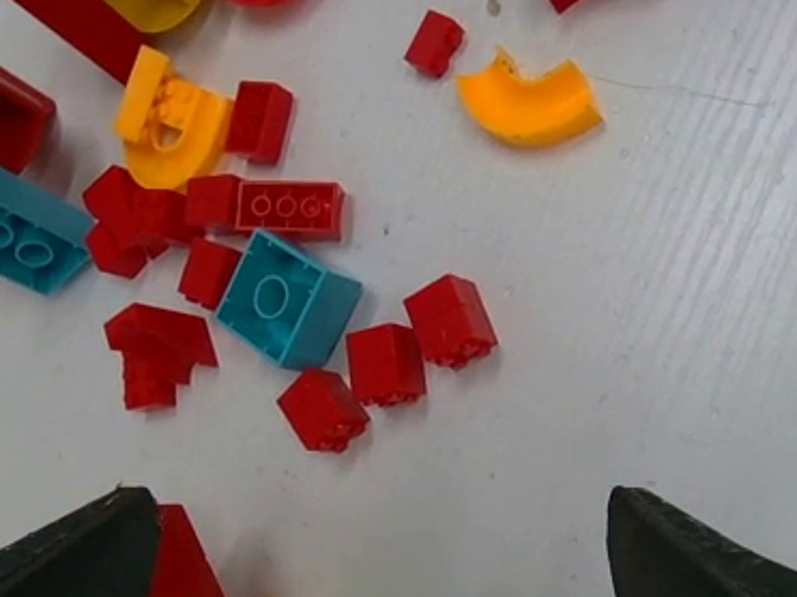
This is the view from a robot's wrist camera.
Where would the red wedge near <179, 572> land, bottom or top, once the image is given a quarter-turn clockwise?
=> top
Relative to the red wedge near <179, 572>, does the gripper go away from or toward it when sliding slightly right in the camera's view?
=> away from
